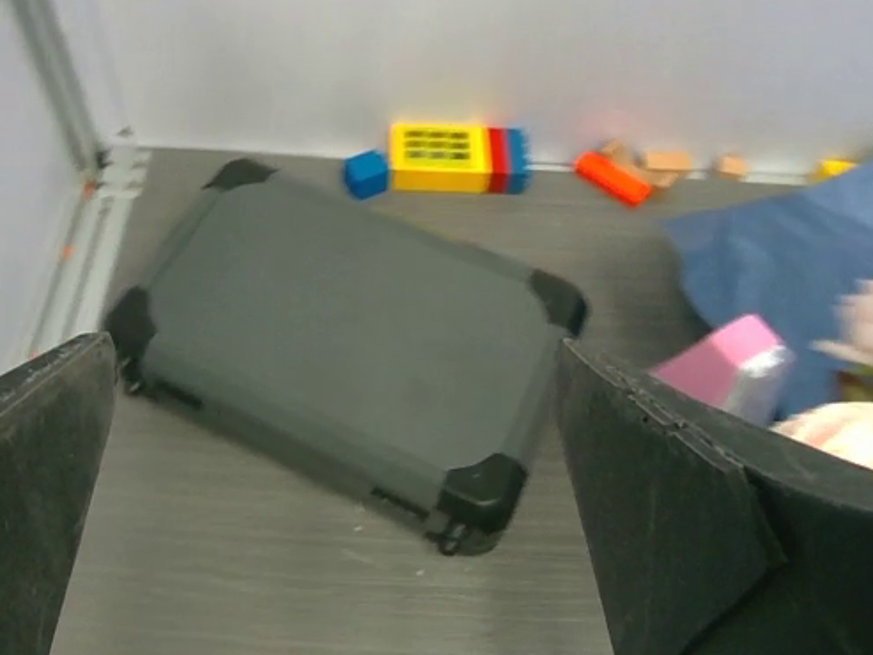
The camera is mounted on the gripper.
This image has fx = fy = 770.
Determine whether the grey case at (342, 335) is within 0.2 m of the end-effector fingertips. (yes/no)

No

